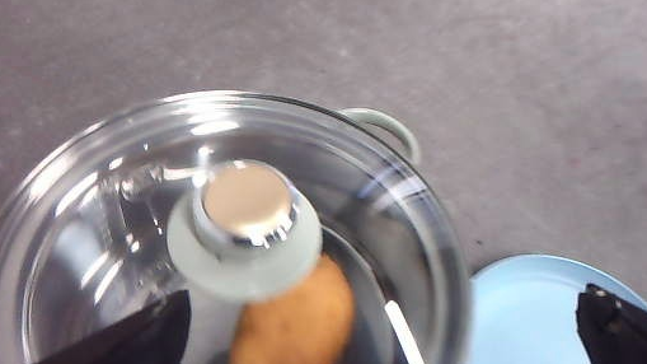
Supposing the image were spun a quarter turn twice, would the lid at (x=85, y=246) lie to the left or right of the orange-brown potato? right
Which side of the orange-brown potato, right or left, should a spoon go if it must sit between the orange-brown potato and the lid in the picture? left
